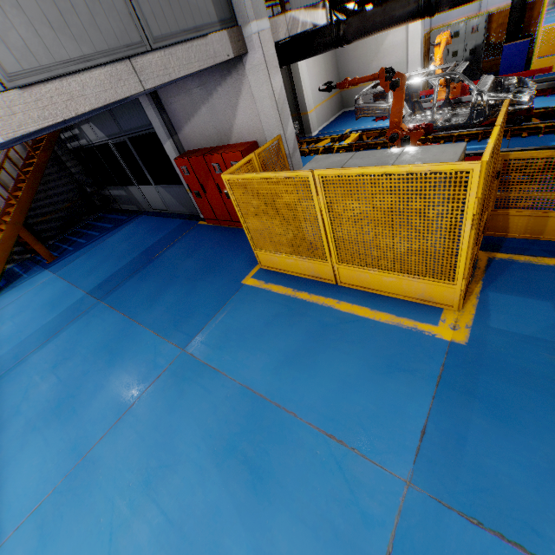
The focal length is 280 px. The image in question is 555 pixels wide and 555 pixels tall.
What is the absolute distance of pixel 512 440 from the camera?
9.42ft

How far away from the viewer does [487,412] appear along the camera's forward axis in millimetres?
3111

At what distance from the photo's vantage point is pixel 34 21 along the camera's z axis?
3.10 meters

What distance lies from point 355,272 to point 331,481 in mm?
3061

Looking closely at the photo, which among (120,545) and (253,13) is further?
(253,13)

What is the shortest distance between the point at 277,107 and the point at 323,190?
118 inches

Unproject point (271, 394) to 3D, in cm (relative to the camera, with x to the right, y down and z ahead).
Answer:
(-8, 170, 404)

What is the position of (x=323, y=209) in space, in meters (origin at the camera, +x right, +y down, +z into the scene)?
(0.71, -1.06, 4.32)

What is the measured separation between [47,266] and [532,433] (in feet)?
46.5

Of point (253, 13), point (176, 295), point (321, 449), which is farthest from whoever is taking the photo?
point (176, 295)

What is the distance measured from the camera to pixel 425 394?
3.44 meters

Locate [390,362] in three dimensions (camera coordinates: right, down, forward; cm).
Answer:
(158, 119, 387)

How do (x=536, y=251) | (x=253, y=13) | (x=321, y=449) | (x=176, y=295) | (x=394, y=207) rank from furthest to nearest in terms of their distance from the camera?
(x=176, y=295)
(x=253, y=13)
(x=536, y=251)
(x=394, y=207)
(x=321, y=449)

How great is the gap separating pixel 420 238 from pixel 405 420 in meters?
2.31

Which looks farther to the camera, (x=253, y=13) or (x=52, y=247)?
(x=52, y=247)

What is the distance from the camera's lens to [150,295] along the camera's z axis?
703 cm

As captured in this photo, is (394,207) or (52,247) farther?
(52,247)

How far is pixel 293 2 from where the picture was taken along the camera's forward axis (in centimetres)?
1398

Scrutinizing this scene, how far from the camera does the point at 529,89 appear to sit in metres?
7.30

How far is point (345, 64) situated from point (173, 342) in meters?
15.7

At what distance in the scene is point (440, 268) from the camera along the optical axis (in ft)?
13.1

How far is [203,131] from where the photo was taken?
7.49 m

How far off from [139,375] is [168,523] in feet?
8.22
